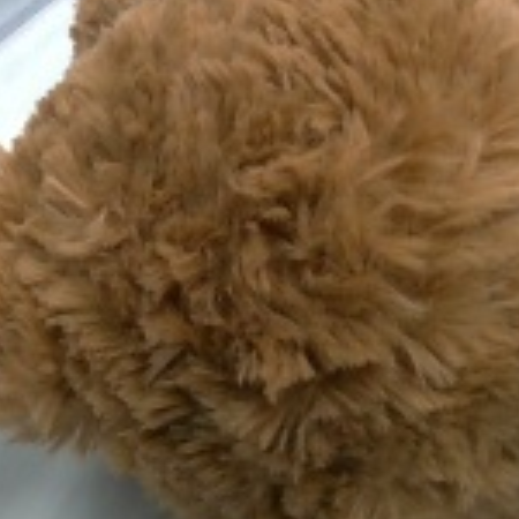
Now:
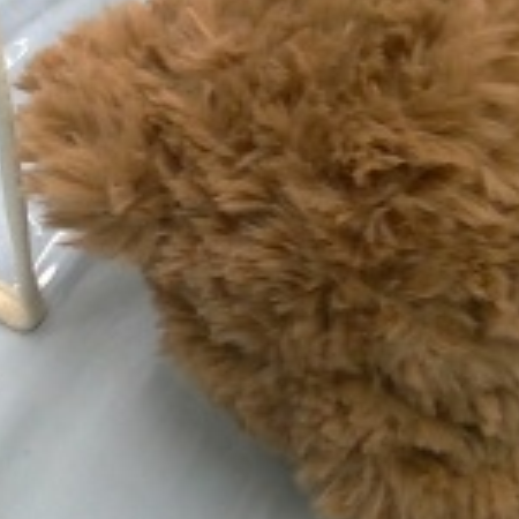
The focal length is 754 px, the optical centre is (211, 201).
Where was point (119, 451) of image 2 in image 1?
out of view
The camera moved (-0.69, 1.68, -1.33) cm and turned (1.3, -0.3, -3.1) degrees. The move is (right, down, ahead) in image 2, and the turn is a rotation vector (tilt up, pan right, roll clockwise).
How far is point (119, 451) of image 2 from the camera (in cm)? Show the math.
Match in image 1: out of view, so can't triangulate
Depth by eye ≈ 20.2 cm
